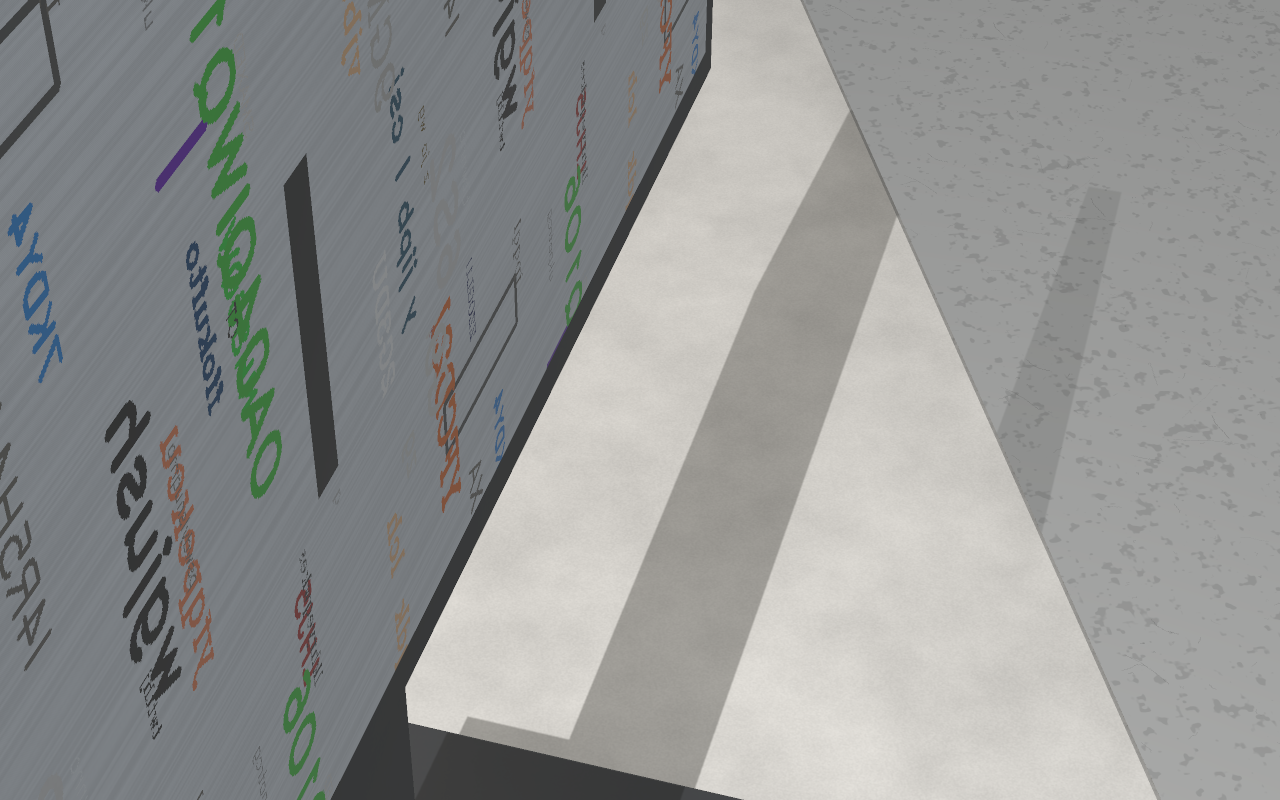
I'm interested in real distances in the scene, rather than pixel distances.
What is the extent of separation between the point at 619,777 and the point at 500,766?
3.4 cm

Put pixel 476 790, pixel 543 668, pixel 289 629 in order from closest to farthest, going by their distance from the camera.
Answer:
pixel 289 629 < pixel 476 790 < pixel 543 668

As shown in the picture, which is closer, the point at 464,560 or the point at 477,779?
the point at 464,560

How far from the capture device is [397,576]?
47.9 cm

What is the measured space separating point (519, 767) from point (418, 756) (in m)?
0.029

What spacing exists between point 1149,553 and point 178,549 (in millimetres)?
1315

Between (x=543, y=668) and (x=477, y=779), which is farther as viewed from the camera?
(x=543, y=668)

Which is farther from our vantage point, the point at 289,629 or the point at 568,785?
the point at 568,785

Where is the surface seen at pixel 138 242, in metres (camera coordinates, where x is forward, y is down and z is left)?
(0.330, -0.022, 0.070)

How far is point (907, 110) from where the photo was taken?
6.616 ft

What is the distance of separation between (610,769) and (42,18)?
407mm

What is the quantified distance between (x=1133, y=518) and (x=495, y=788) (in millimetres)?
1051

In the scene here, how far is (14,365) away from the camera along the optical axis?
11.86 inches

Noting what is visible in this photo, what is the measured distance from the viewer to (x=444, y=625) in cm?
71.7

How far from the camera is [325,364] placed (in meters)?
0.414

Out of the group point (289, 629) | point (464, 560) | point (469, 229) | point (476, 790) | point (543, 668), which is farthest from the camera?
point (543, 668)

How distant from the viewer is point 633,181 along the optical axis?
61.5cm

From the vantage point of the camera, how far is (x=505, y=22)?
47.9 centimetres

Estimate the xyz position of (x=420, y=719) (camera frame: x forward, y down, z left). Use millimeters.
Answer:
(688, 93, 64)

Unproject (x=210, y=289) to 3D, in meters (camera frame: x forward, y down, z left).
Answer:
(0.358, -0.017, 0.065)

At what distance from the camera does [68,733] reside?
0.339 meters

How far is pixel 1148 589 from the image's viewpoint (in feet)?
5.194

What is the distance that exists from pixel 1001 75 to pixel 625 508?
4.520 feet
